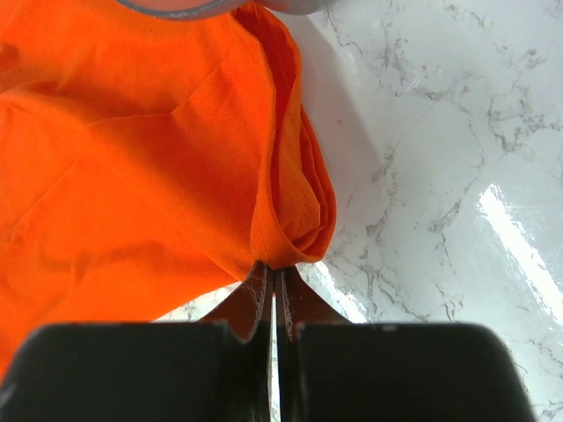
farther of the spot at pixel (45,314) and the spot at pixel (512,246): The spot at pixel (45,314).
farther of the spot at pixel (332,15) and the spot at pixel (28,71): The spot at pixel (28,71).
the spot at pixel (302,206) z distance from camera: 14.6cm.
